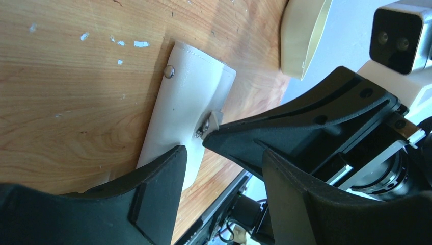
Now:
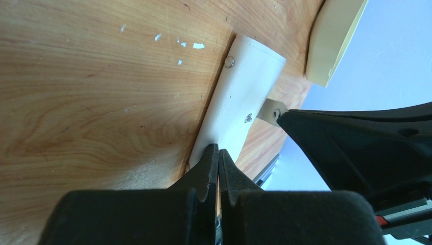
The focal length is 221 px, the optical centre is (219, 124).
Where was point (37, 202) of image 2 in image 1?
out of view
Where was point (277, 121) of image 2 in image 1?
moved
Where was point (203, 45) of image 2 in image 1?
[146, 43]
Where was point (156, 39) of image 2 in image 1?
[82, 39]
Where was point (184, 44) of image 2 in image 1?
[121, 42]
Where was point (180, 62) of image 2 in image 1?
[120, 62]
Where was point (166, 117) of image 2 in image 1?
[113, 120]
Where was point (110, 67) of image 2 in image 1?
[24, 71]
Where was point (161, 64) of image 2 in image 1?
[94, 65]
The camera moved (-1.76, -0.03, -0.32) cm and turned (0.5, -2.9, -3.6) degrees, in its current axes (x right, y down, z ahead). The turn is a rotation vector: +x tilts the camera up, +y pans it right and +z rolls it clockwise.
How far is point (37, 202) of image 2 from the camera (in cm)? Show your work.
In image 1: out of view, so can't triangulate
Depth by eye ~ 6.8 cm
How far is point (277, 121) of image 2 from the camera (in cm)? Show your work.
In image 1: it moved, so can't triangulate
Depth by eye ~ 17.9 cm
